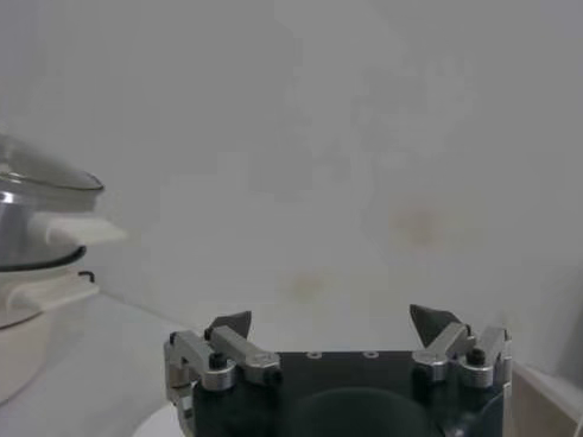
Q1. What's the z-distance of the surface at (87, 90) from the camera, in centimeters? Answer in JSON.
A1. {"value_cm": 72}

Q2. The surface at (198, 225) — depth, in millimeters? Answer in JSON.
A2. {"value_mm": 716}

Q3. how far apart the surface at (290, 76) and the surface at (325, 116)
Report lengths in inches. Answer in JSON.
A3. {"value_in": 4}

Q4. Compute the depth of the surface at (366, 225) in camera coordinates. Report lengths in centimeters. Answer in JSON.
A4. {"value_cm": 70}

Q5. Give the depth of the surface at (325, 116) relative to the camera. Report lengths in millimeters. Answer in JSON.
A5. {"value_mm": 697}

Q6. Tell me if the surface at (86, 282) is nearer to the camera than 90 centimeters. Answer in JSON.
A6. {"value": true}

